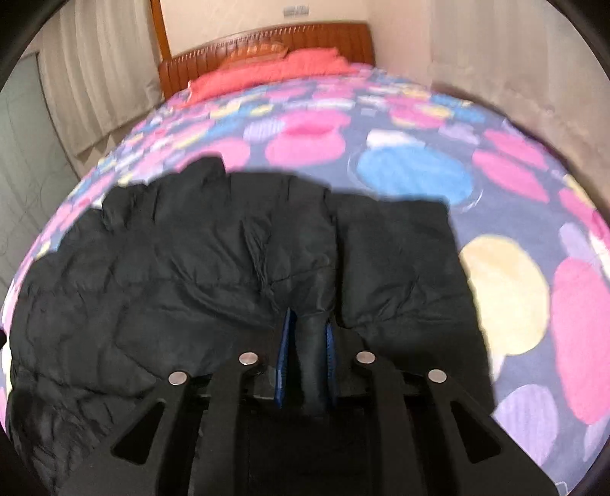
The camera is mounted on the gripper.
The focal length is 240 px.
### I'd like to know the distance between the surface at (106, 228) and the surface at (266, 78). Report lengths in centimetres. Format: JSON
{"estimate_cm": 103.5}

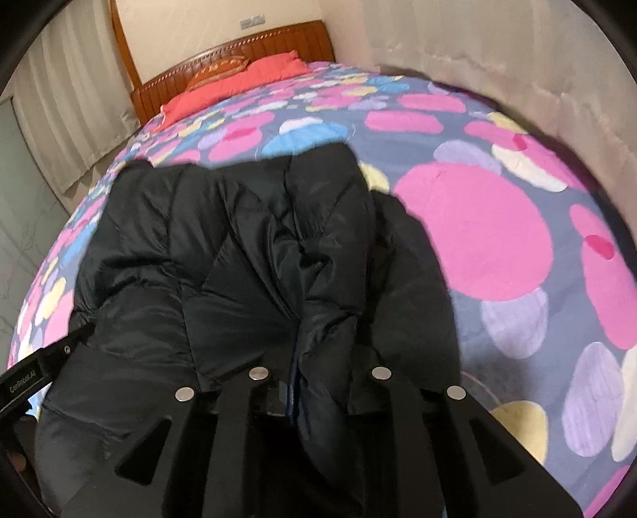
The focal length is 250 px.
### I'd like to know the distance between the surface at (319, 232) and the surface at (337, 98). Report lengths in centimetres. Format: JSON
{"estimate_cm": 54.9}

